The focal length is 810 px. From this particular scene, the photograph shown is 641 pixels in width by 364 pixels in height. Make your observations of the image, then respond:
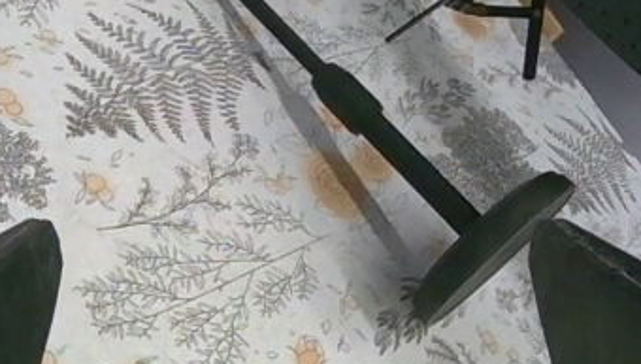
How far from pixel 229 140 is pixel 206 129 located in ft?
0.048

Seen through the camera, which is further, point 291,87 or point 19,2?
point 291,87

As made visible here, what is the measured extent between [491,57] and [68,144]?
0.409 meters

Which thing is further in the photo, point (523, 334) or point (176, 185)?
point (523, 334)

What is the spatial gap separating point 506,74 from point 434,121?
0.135m

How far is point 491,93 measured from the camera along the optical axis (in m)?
0.656

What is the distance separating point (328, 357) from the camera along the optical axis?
413 millimetres

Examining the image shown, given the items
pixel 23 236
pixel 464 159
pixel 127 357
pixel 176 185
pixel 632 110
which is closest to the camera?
pixel 23 236

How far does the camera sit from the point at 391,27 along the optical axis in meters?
0.621

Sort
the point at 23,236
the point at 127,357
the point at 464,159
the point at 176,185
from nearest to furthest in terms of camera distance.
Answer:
the point at 23,236, the point at 127,357, the point at 176,185, the point at 464,159

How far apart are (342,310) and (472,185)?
17.5cm

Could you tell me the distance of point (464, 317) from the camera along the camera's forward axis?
487 mm

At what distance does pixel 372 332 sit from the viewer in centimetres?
44.0

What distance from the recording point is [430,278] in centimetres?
41.6

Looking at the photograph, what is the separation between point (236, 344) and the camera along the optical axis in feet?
1.268

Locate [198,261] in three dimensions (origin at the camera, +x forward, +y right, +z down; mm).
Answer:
(400, -59, 38)

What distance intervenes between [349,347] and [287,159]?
0.115 metres

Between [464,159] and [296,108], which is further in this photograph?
[464,159]

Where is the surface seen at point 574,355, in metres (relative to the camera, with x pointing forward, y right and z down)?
(0.129, 0.040, 0.027)

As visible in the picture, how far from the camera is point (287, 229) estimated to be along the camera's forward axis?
44.4 cm

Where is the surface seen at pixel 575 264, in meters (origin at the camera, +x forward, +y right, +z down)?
(0.128, 0.040, 0.013)

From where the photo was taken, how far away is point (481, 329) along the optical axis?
49.1cm

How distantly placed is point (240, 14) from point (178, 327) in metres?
0.232
